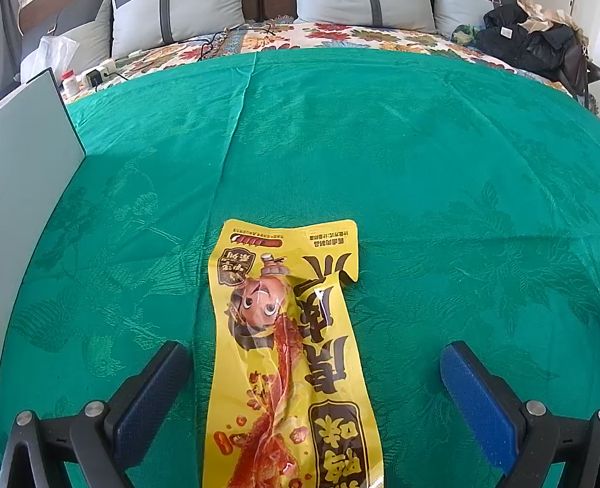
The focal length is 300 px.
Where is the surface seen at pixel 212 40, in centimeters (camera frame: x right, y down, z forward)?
(-28.4, -64.8, 75.4)

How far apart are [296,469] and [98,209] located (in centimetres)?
19.6

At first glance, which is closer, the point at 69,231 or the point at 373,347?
the point at 373,347

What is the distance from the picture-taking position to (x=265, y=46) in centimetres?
64.0

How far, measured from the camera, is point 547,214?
0.505 ft

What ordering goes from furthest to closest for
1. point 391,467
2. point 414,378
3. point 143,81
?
point 143,81 → point 414,378 → point 391,467

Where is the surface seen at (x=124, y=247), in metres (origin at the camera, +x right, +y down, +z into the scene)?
(-0.100, 0.001, 0.149)

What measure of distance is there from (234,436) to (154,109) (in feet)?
1.006

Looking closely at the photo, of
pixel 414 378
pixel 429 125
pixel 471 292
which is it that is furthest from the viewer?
pixel 429 125

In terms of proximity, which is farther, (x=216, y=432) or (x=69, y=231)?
(x=69, y=231)

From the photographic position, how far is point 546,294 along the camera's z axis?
117mm

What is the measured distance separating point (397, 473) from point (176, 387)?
0.282ft

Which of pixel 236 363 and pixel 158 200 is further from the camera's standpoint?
pixel 158 200

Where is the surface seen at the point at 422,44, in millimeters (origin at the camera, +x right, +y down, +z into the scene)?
(365, -624, 707)

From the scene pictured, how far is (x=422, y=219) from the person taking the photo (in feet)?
0.501

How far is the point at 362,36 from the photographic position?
0.730 meters

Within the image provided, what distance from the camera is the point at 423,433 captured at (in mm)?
87

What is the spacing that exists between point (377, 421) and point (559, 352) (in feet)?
0.329

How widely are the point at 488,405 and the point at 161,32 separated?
1258mm

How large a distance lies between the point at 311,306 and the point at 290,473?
0.062m

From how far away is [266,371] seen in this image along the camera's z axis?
9.6 centimetres

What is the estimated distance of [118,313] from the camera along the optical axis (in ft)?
0.404

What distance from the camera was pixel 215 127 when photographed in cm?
22.3
